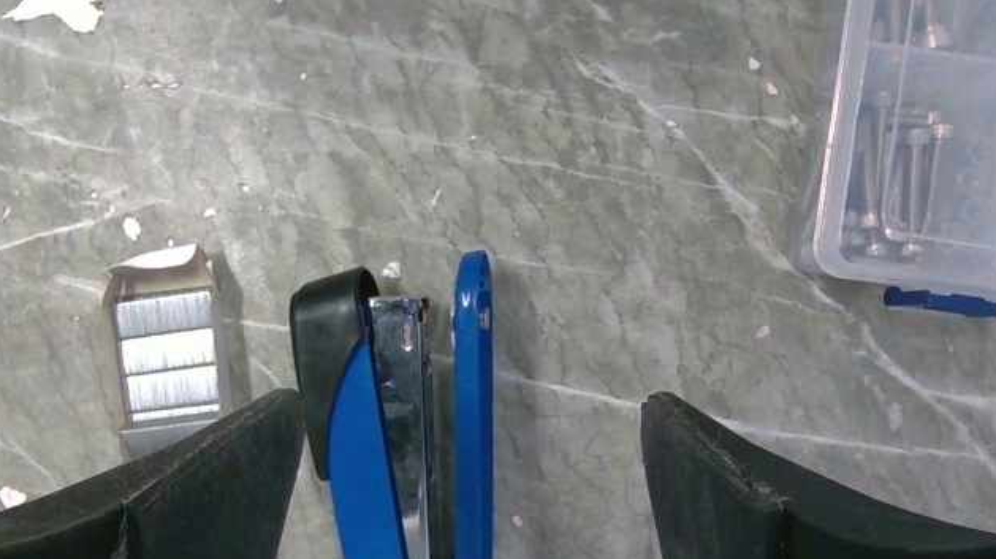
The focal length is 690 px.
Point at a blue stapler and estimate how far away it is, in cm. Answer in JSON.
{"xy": [412, 488], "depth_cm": 21.7}
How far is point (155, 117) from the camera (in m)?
0.244
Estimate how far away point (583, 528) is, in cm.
24.1
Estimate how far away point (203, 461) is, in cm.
10.2
